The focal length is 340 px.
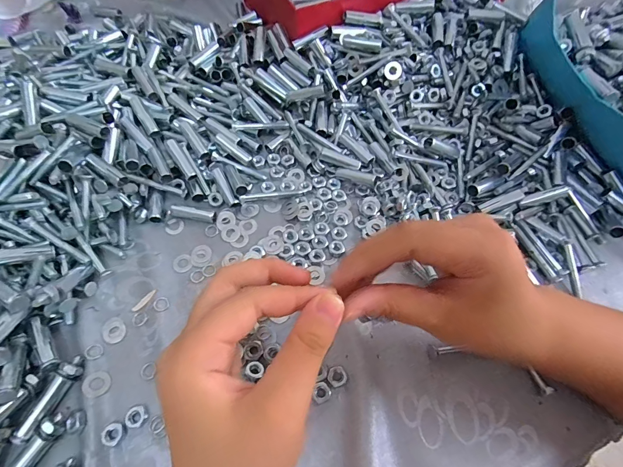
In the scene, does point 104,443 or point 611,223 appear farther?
point 611,223

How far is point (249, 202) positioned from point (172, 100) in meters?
0.14

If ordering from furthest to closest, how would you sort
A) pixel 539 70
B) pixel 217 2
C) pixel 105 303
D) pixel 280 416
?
pixel 217 2 → pixel 539 70 → pixel 105 303 → pixel 280 416

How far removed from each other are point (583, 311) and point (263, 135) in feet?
0.98

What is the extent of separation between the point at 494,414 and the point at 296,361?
175 mm

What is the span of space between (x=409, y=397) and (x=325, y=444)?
0.07 metres

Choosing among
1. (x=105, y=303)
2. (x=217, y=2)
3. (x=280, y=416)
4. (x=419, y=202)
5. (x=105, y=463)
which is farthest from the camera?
(x=217, y=2)

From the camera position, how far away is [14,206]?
0.27 metres

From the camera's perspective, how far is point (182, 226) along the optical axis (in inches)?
11.94

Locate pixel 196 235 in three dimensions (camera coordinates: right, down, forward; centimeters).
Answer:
(-10.1, 0.2, 29.9)

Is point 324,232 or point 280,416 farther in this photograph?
point 324,232

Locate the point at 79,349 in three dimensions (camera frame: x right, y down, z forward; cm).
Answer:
(-17.1, 8.6, 25.2)

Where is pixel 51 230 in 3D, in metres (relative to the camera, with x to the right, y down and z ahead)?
(-0.208, -0.002, 0.273)

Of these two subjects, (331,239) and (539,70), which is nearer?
(331,239)

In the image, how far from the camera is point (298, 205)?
309mm

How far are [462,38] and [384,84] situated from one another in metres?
0.11

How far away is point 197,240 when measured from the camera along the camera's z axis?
0.30 metres

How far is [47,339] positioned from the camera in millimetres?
244

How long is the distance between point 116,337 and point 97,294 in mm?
40

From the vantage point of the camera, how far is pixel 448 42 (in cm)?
35.5

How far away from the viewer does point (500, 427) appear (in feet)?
0.76

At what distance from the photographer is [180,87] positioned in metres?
0.36

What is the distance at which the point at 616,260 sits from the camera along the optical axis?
0.29 metres
